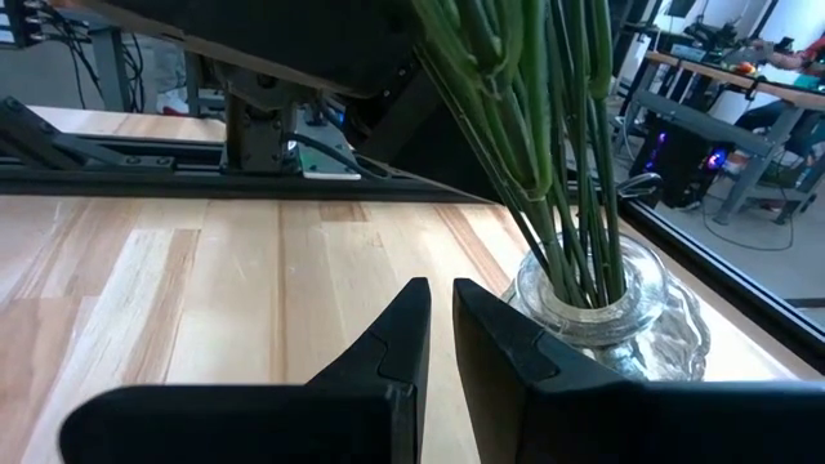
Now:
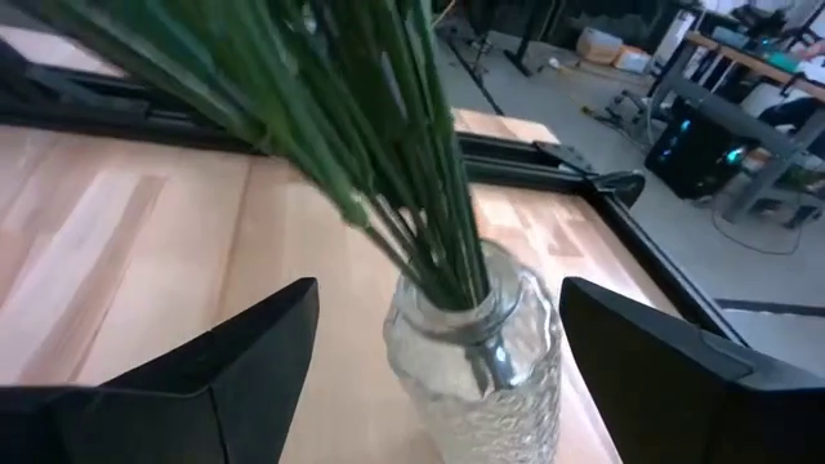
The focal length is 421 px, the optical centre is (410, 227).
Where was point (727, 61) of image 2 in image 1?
[689, 74]
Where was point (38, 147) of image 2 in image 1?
[67, 214]
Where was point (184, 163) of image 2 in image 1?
[215, 213]
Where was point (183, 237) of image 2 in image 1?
[230, 286]
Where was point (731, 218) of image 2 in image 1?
[723, 220]
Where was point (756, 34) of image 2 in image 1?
[710, 47]
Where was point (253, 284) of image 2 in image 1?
[310, 325]
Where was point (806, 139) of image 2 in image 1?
[779, 137]
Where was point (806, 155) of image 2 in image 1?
[781, 152]
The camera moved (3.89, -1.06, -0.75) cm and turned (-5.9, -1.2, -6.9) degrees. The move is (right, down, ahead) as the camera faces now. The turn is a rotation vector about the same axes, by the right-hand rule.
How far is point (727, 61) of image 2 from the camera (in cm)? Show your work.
Same point in image 1: (689, 74)
Lens distortion: small
Corrected for the turn = (689, 74) rotated by (5.9, 1.2, 6.9) degrees = (734, 58)
Disparity in x = 734 - 727 = 7 px, too small to triangulate
Estimated depth ≈ 266.9 cm
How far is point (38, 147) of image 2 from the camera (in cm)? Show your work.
Same point in image 1: (67, 214)
Lens distortion: small
Corrected for the turn = (67, 214) rotated by (5.9, 1.2, 6.9) degrees = (84, 130)
Disparity in x = 84 - 38 = 46 px
Pixels from centre = 84 - 410 = -326 px
Depth = (focal length * move right - pixels from centre * move ahead) / disparity = (421 * 3.89 - (-326) * (-0.75)) / 46 = (1637.69 - 244.5) / 46 = 1393.19 / 46 = 30.3 cm
